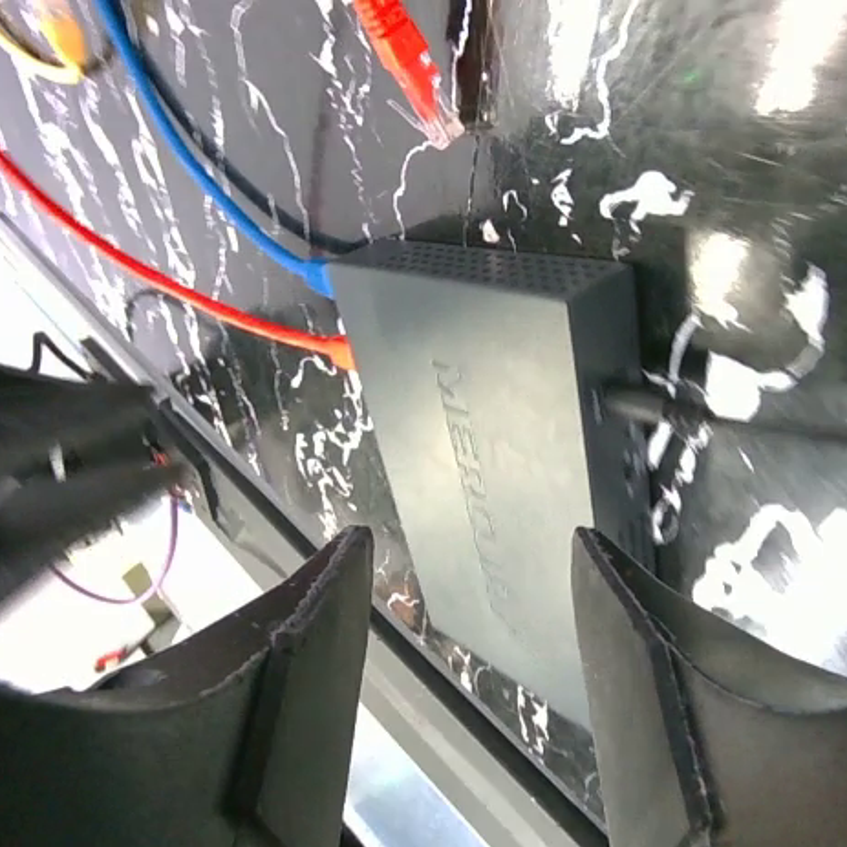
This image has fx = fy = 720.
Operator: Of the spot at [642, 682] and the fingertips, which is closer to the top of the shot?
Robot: The fingertips are nearer the top of the shot than the spot at [642, 682].
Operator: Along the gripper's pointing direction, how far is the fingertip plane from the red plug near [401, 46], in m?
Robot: Estimated 0.111m.
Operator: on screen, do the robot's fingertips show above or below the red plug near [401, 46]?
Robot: In the frame, the robot's fingertips are below the red plug near [401, 46].
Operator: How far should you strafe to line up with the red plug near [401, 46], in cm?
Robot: Probably 1.7cm to the left.
